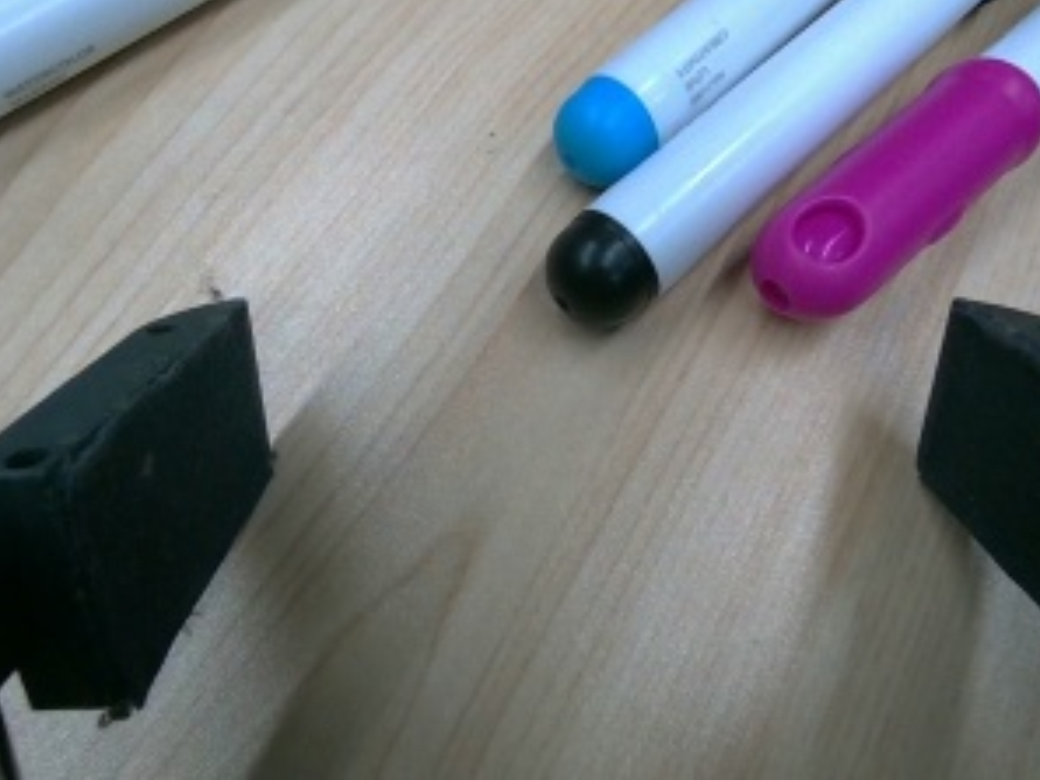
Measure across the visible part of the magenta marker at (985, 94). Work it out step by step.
Real span ~ 1.6 cm
Edge pixels: (960, 64), (1031, 150)
Apparent span = sqrt((1031 - 960)**2 + (150 - 64)**2) = 112 px
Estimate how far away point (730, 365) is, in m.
0.104
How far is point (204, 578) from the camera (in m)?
0.075
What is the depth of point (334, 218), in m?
0.113
